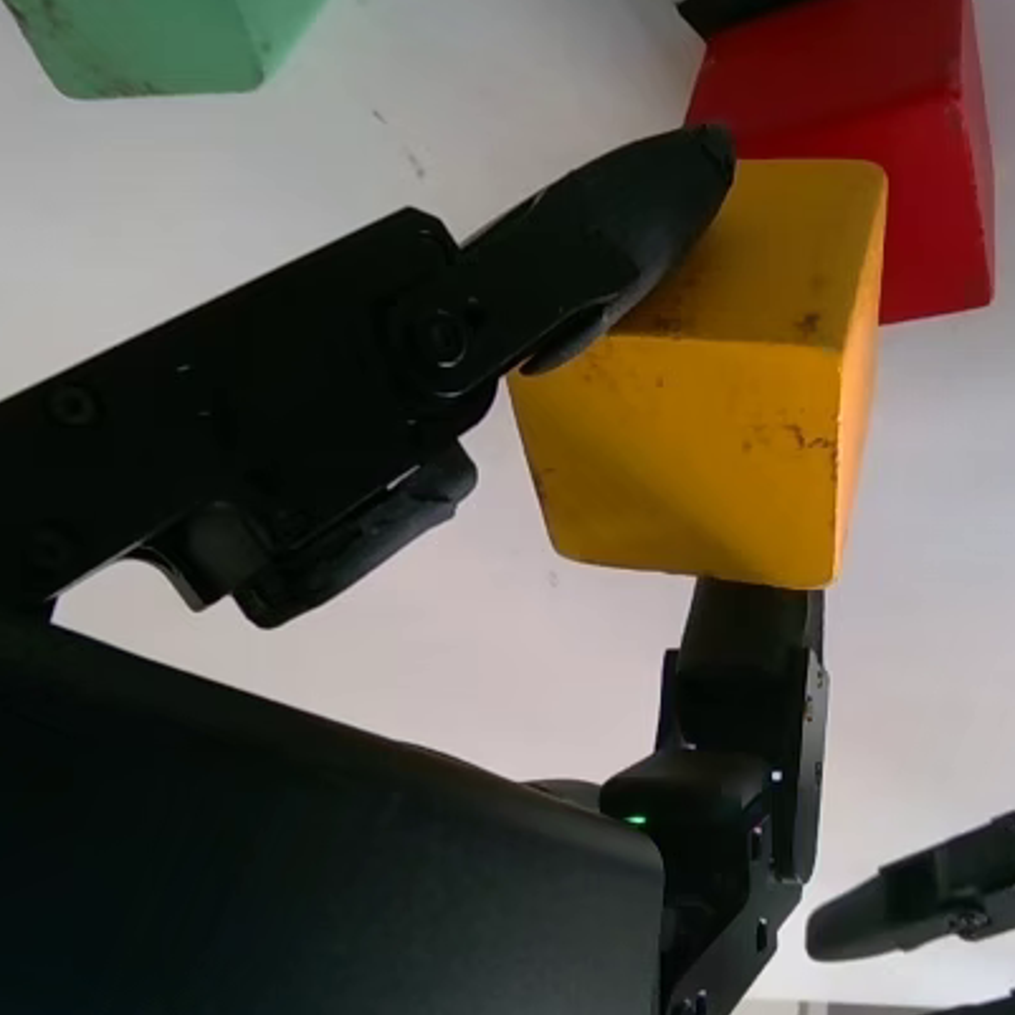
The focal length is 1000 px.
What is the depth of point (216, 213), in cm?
26.8
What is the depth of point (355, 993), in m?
0.066
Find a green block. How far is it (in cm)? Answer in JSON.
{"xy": [107, 39], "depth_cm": 17.7}
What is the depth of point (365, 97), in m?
0.229
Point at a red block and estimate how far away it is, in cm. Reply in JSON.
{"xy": [859, 72], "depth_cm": 16.6}
